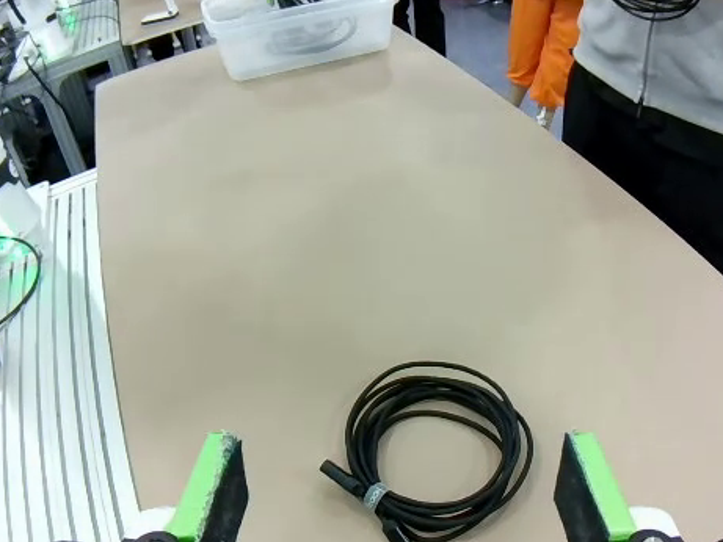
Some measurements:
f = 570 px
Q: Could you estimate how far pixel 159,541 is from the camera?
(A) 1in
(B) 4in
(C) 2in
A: B
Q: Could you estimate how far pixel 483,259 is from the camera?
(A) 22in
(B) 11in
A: A
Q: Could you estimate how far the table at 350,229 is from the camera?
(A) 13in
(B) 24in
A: B
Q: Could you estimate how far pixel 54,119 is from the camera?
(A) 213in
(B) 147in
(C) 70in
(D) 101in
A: C
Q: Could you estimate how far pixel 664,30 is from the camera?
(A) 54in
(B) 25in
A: B
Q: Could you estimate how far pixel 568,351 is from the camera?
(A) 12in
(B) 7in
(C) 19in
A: C
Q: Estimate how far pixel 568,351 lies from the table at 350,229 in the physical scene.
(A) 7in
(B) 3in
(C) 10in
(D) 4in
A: C
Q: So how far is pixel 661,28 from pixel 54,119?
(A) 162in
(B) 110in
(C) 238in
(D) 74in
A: D
